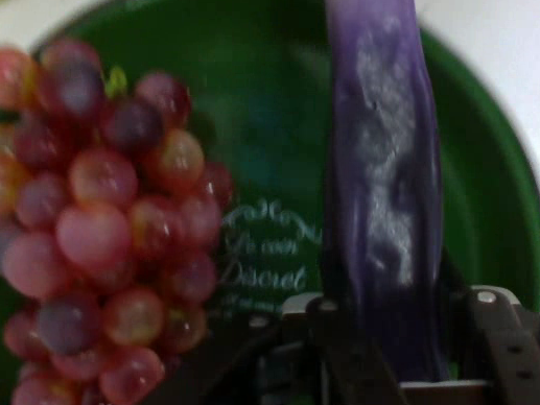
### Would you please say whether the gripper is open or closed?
Partly open, around the long purple item

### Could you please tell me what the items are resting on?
A green dish with white lettering

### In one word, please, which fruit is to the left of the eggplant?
Grapes

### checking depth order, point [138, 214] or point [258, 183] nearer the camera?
Point [138, 214]

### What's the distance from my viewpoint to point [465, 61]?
251 millimeters

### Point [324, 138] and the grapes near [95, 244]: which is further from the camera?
Point [324, 138]

